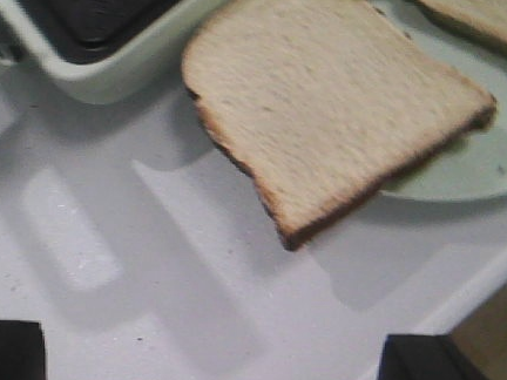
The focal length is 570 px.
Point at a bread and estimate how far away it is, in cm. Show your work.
Position in the image: (323, 102)
Opposite edges: (224, 150), (403, 34)
Size in the image = √((403 − 224)² + (150 − 34)²) = 213 px
Real size ≈ 10.3 cm
Depth = focal length × real size / size in the image = 570 × 10.3 / 213 = 27.6 cm
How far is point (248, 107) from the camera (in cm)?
28.1
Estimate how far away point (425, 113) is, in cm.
25.4
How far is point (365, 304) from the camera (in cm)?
26.5
